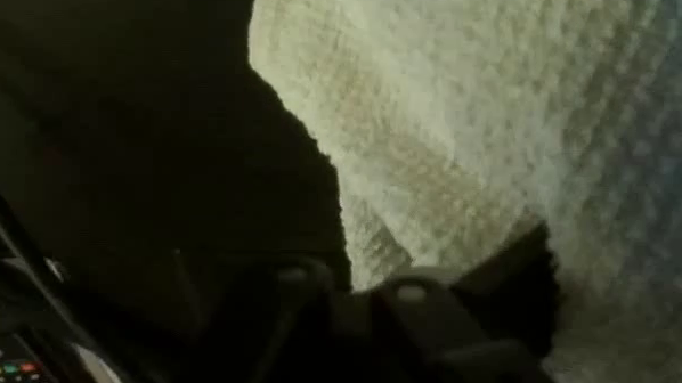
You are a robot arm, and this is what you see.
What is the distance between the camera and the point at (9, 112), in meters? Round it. 0.38
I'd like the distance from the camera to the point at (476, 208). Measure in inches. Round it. 6
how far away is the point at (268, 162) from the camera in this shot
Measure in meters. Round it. 0.37
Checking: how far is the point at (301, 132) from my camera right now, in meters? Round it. 0.36
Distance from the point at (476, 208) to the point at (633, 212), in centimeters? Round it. 3
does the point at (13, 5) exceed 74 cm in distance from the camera No
